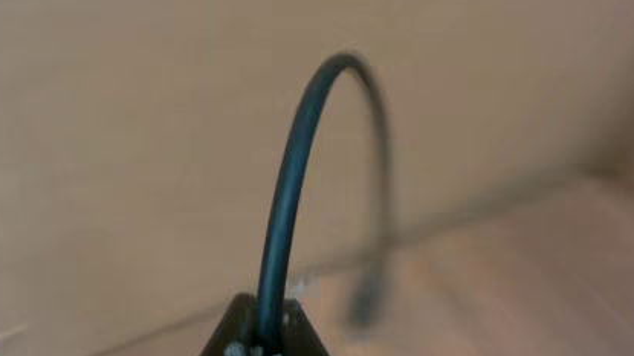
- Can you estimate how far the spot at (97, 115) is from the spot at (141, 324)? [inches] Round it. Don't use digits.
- twelve inches
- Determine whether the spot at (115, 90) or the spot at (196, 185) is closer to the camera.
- the spot at (115, 90)
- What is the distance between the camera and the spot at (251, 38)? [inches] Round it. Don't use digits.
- twelve inches
